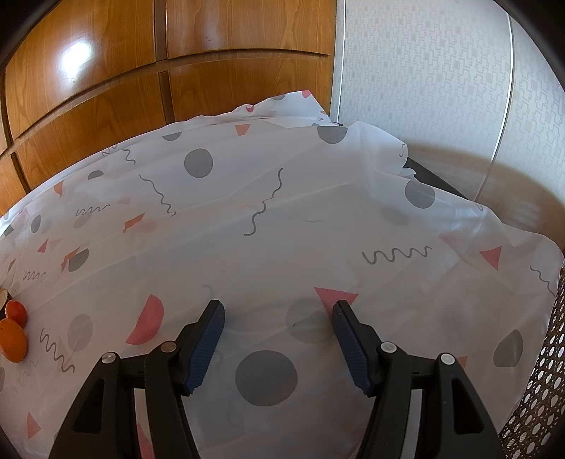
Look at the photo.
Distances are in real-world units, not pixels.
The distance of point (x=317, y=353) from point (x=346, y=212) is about 12.6cm.
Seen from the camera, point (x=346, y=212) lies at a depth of 18.5cm.
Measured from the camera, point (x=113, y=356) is 6.1cm away.
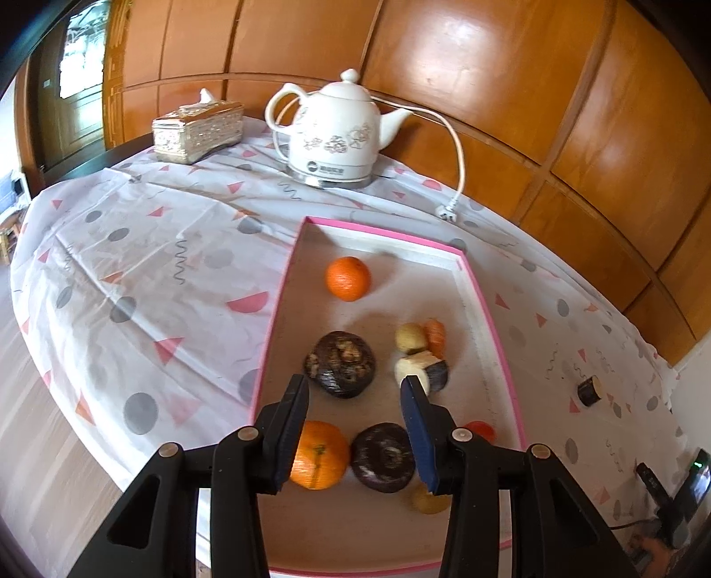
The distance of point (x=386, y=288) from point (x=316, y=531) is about 21.9cm.
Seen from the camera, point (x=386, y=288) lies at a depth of 26.8cm.
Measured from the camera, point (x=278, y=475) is 6.2cm away.
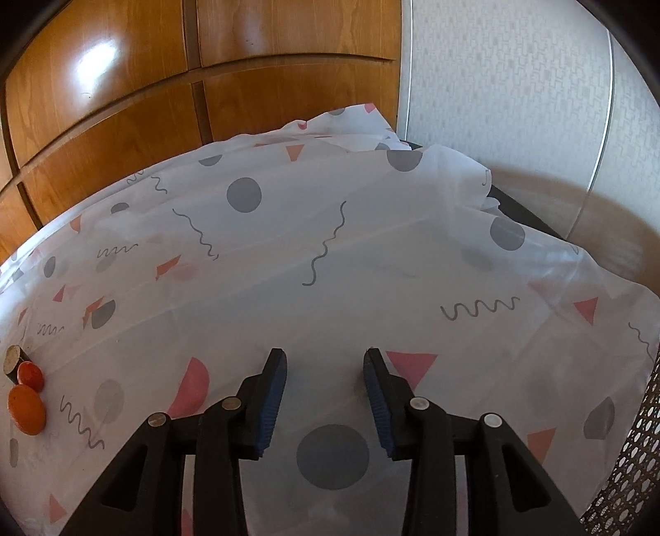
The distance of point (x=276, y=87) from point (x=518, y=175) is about 41.5cm.
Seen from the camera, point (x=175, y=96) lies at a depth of 25.7cm.
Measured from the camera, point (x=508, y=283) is 15.9cm away.
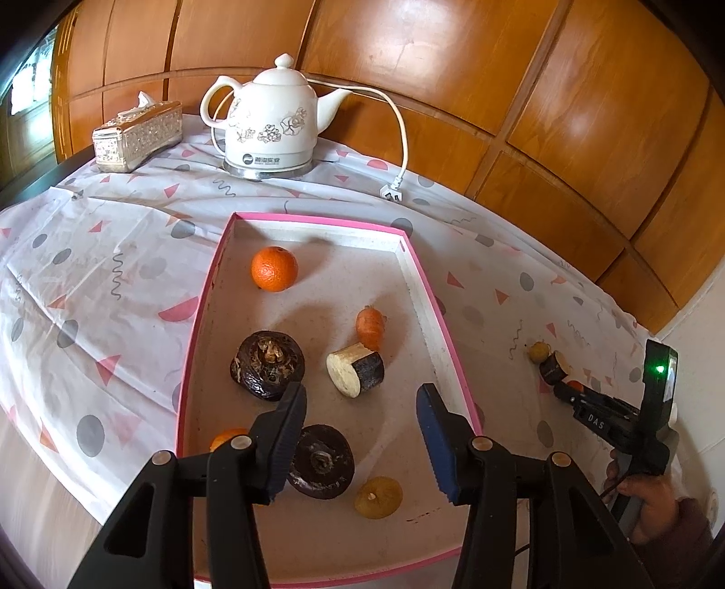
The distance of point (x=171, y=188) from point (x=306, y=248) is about 23.8cm.
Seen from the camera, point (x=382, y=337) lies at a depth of 21.8cm.
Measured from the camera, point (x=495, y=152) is 38.9cm away.
